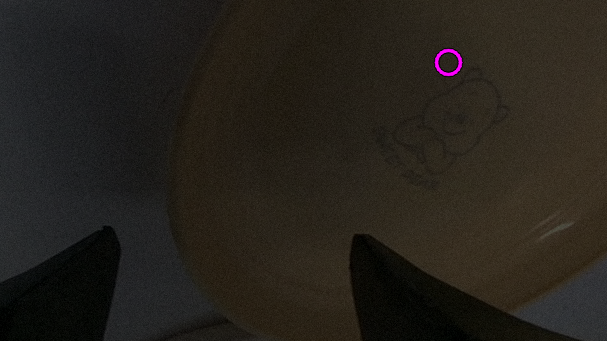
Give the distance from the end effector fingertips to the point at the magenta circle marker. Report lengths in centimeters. 9.1 centimetres
